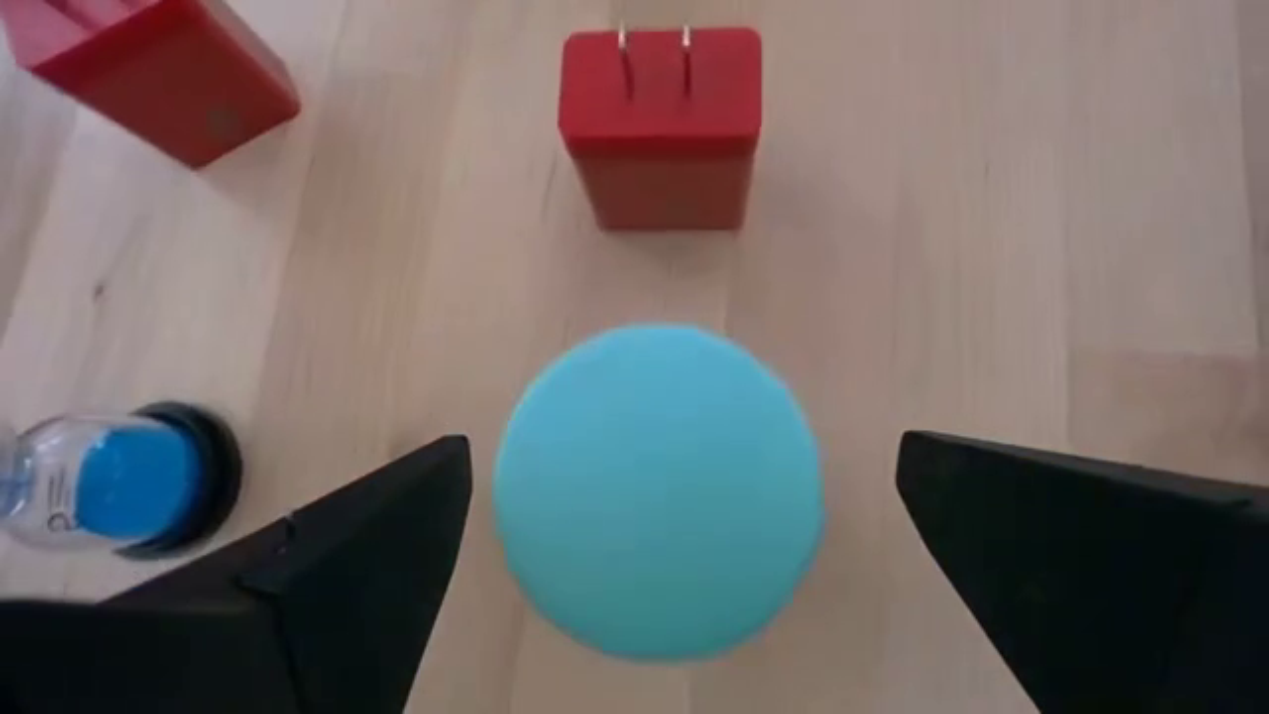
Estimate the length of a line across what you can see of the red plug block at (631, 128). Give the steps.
True span ~ 4.4 cm
Opposite edges: (560, 128), (758, 128)
Span in pixels = 758 - 560 = 198 px
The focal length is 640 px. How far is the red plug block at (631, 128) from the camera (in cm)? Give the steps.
Distance from the camera = focal length * true span / span in pixels = 640 * 4.4 / 198 = 14.2 cm
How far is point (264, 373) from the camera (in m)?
0.197
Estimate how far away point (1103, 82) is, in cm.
18.8
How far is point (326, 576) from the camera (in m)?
0.066
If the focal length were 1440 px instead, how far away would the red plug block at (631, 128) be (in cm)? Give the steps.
Distance from the camera = focal length * true span / span in pixels = 1440 * 4.4 / 198 = 32.0 cm
